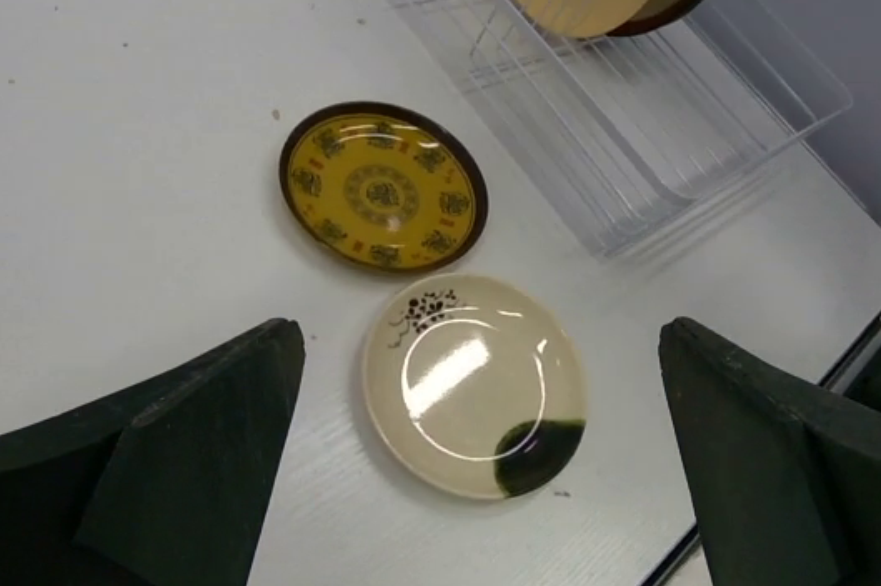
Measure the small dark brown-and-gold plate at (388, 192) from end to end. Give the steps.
Actual size ≈ 15.1 cm
Endpoints: (281, 153), (485, 221)
Apparent size = √((485 − 281)² + (221 − 153)²) = 215 px
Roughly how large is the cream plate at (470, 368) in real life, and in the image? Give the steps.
Actual size ≈ 14.8 cm
Endpoints: (363, 387), (583, 387)
Apparent size = 583 − 363 = 220 px
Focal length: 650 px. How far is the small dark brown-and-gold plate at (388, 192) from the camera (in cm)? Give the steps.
Distance from the camera = focal length × actual size ÷ apparent size = 650 × 15.1 ÷ 215 = 45.7 cm
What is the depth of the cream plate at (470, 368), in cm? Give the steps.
Distance from the camera = focal length × actual size ÷ apparent size = 650 × 14.8 ÷ 220 = 43.7 cm
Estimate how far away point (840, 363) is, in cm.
58.3
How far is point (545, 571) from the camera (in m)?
0.38
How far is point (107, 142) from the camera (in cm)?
41.2
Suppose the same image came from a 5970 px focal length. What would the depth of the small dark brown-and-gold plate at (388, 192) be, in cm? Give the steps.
Distance from the camera = focal length × actual size ÷ apparent size = 5970 × 15.1 ÷ 215 = 419.3 cm
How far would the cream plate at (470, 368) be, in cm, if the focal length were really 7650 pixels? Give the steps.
Distance from the camera = focal length × actual size ÷ apparent size = 7650 × 14.8 ÷ 220 = 514.6 cm
